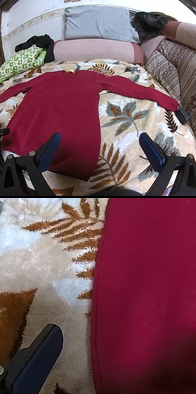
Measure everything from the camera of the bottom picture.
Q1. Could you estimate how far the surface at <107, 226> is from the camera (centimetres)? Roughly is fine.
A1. 20 centimetres

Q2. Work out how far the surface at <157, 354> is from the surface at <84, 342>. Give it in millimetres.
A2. 56 millimetres

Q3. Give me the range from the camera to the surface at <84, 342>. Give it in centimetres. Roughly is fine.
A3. 16 centimetres

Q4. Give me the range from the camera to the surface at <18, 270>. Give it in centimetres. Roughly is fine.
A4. 19 centimetres

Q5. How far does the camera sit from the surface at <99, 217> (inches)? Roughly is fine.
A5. 9 inches

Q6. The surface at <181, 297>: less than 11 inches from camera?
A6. yes

